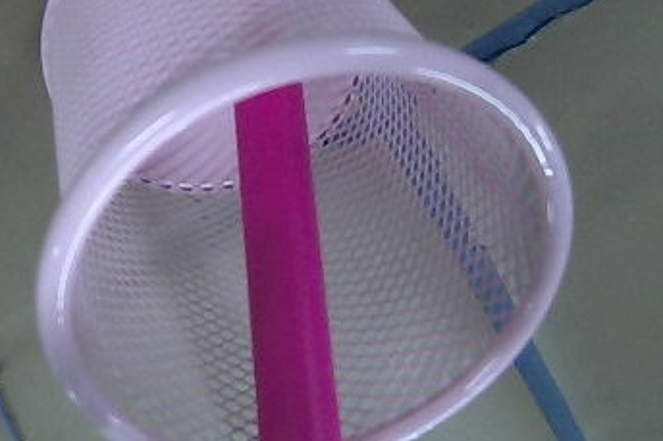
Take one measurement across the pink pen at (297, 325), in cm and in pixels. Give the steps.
Physical size ≈ 1.3 cm
Opposite edges: (252, 329), (329, 323)
Apparent size = √((329 - 252)² + (329 - 323)²) = 77 px
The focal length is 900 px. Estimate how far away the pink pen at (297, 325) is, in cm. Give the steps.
Distance = focal length · physical size / apparent size = 900 · 1.3 / 77 = 15.2 cm
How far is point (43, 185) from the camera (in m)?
0.235
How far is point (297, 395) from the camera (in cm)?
14.5
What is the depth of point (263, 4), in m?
0.146
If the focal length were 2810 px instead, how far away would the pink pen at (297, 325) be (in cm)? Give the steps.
Distance = focal length · physical size / apparent size = 2810 · 1.3 / 77 = 47.4 cm
